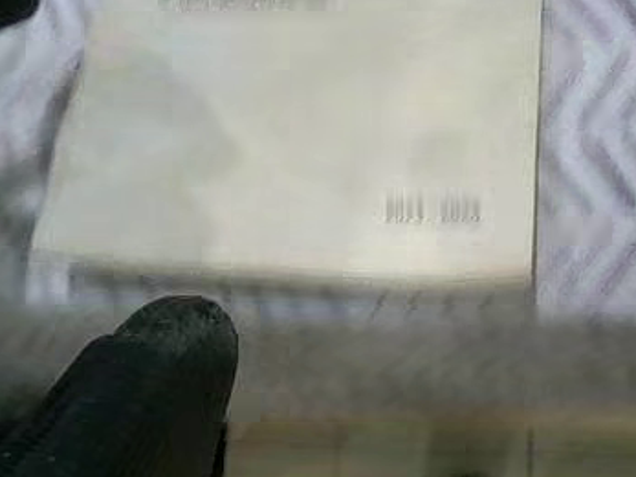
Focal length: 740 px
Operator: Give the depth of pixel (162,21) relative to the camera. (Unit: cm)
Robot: 32.8 cm from the camera.
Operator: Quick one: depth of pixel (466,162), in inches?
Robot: Close to 10.8 in.
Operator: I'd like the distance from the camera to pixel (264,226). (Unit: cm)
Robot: Around 28.9 cm.
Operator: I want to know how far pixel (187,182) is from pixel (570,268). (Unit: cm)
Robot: Estimated: 15.1 cm.
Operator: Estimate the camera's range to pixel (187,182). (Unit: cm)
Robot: Estimated at 30.2 cm.
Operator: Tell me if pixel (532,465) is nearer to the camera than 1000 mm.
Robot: Yes.
